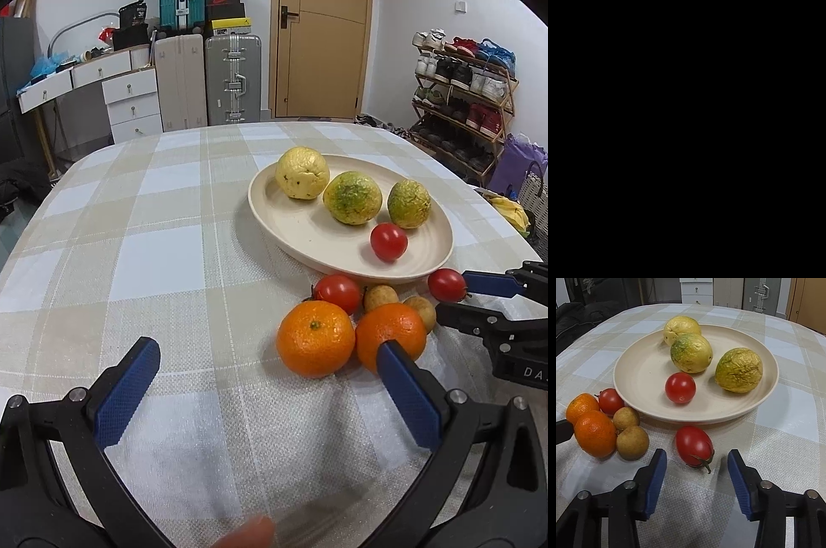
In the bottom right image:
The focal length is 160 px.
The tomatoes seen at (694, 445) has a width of 2.6 cm.
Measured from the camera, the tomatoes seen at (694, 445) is 11.2 cm away.
